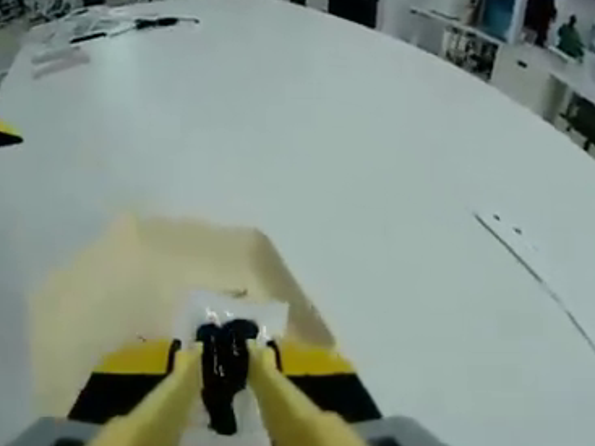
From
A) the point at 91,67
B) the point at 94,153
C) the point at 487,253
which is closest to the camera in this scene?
the point at 487,253

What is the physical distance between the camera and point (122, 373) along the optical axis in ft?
0.250

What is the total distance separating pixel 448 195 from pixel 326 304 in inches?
9.23

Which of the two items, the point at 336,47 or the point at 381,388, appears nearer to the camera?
the point at 381,388

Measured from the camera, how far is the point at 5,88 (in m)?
0.503

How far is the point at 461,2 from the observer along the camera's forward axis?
1916mm

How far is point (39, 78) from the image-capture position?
54.1 cm

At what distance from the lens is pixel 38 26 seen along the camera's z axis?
92.0cm

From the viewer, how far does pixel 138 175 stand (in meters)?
0.353

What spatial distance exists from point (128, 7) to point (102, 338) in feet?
4.952

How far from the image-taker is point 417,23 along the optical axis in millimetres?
2535

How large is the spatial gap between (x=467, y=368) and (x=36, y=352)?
326mm

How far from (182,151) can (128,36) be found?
67.2cm

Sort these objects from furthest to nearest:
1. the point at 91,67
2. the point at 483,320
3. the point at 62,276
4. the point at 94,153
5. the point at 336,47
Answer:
1. the point at 336,47
2. the point at 91,67
3. the point at 94,153
4. the point at 483,320
5. the point at 62,276

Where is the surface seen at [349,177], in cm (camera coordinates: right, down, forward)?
(6.3, -5.3, 40.2)

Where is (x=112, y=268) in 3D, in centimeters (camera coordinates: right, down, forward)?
(-14.9, 4.0, 24.8)

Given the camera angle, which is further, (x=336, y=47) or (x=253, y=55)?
(x=336, y=47)

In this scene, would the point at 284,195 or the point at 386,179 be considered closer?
the point at 284,195

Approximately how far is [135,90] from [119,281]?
41.1cm

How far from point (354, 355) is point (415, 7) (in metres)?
2.855

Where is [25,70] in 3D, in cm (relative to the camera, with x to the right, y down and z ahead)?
(-66.1, -37.6, 58.2)

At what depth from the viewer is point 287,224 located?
13.12 inches

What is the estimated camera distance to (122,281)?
24.9cm
